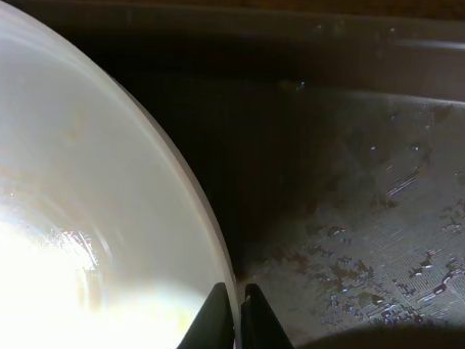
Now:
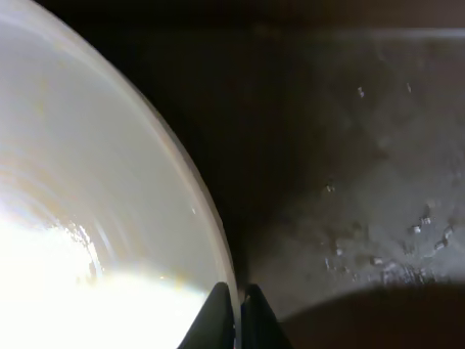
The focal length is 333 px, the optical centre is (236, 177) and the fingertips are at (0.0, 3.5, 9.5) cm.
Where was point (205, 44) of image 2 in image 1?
[232, 92]
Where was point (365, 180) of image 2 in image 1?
[372, 225]
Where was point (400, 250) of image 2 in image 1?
[401, 291]
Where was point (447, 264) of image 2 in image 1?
[444, 308]
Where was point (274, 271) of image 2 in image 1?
[281, 304]
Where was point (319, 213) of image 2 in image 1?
[327, 252]
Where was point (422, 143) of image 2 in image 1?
[426, 196]
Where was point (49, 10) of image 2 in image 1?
[82, 51]
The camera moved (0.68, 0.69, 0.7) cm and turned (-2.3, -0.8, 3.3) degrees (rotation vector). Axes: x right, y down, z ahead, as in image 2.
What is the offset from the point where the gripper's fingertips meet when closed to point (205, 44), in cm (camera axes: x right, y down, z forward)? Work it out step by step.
In image 1: (232, 92)
Lens distortion: small
With the camera's turn undone = (232, 92) rotated by (2.3, 0.8, -3.3) degrees = (231, 78)
Shift in y = 78 − 44 = 34 px
Pixels from centre = 78 − 177 = -99 px
Depth = (focal length × move down − pixels from centre × move ahead) / shift = (333 × 0.69 − (-99) × 0.7) / 34 = (229.77 − (-69.3)) / 34 = 299.07 / 34 = 8.8 cm
Right of the camera = (x − centre x) × depth / focal length = (205 − 236) × 8.8 / 333 = -0.8 cm
Down from the camera = (y − centre y) × depth / focal length = (44 − 177) × 8.8 / 333 = -3.5 cm
From the fingertips = (right, down, depth) − fingertips = (-0.8, -3.5, 8.8) − (0.0, 3.5, 9.5) = (-0.8, -7.0, -0.7) cm
Would the fingertips close on that exact spot? no
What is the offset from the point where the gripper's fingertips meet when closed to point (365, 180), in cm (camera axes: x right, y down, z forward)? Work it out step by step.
In image 1: (372, 225)
Lens distortion: small
With the camera's turn undone = (372, 225) rotated by (2.3, 0.8, -3.3) degrees = (379, 204)
Shift in y = 204 − 180 = 24 px
Pixels from centre = 204 − 177 = 27 px
Depth = (focal length × move down − pixels from centre × move ahead) / shift = (333 × 0.69 − 27 × 0.7) / 24 = (229.77 − 18.9) / 24 = 210.87 / 24 = 8.8 cm
Right of the camera = (x − centre x) × depth / focal length = (365 − 236) × 8.8 / 333 = 3.4 cm
Down from the camera = (y − centre y) × depth / focal length = (180 − 177) × 8.8 / 333 = 0.1 cm
From the fingertips = (right, down, depth) − fingertips = (3.4, 0.1, 8.8) − (0.0, 3.5, 9.5) = (3.4, -3.4, -0.7) cm
Would the fingertips close on that exact spot? no
